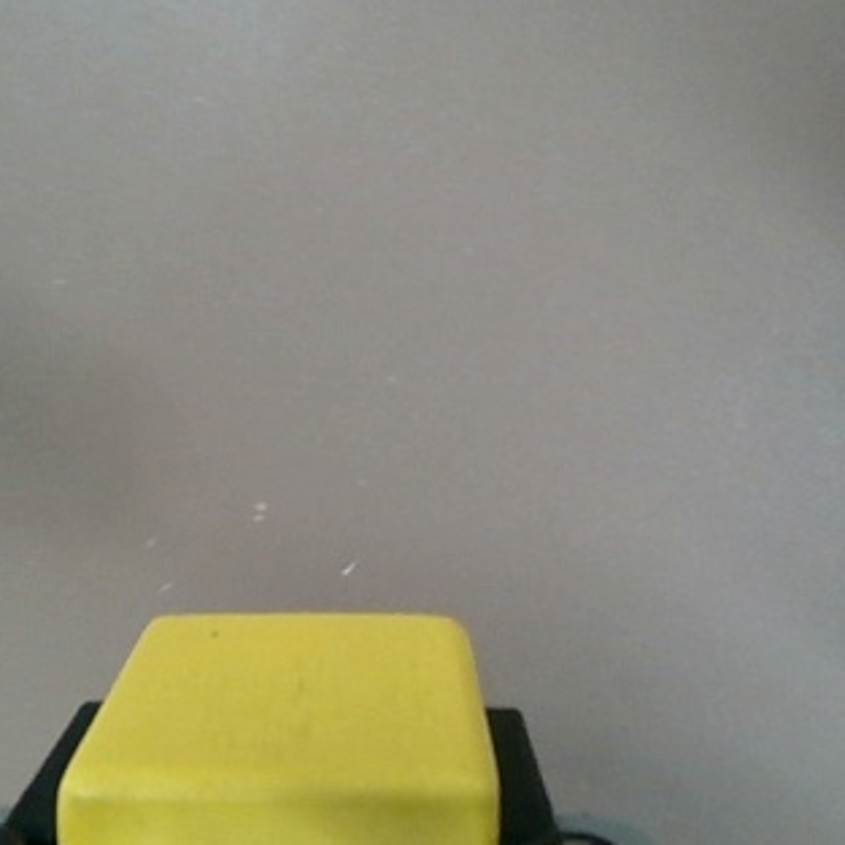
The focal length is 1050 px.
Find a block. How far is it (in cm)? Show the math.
Pixel: (276, 797)
Edge pixels: (60, 820), (495, 820)
Span in pixels = 495 - 60 = 435 px
Physical span ≈ 4.8 cm
Distance = focal length × physical span / span in pixels = 1050 × 4.8 / 435 = 11.6 cm
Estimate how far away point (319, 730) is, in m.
0.124
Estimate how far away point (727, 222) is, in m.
0.305
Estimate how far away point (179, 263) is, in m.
0.306
